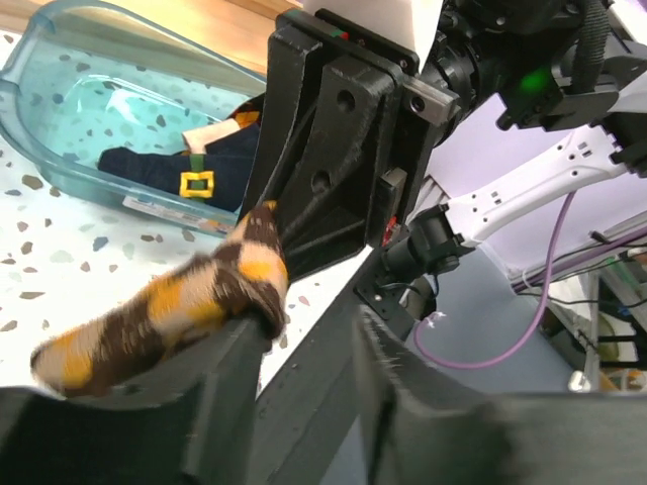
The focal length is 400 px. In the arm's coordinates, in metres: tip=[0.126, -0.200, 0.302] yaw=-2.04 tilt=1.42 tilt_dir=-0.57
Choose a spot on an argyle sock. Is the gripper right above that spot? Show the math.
Argyle sock: at (172, 323)
Going straight down, the gripper lands at: (142, 416)
Gap right in the image ≈ -0.044 m (measured in the arm's xy plane; from this camera angle, the point appears right of the landing spot)
Gap up in the image ≈ -0.010 m (measured in the arm's xy plane; from this camera angle, the point appears above the landing spot)
Image right, in the arm's axes = (cos(yaw), sin(yaw)) = (cos(-2.04), sin(-2.04)) = (-0.452, -0.892)
Image up, in the arm's axes = (-sin(yaw), cos(yaw)) = (0.892, -0.452)
Move = gap right * image right + gap up * image up = -0.044 * (-0.452, -0.892) + (-0.010) * (0.892, -0.452) = (0.011, 0.044) m
New position = tip + move = (0.126, -0.200) + (0.011, 0.044) = (0.137, -0.156) m
Distance to move = sqrt(0.011^2 + 0.044^2) = 0.045 m
Lined up (within 0.02 m)? 0.045 >= 0.02, so no
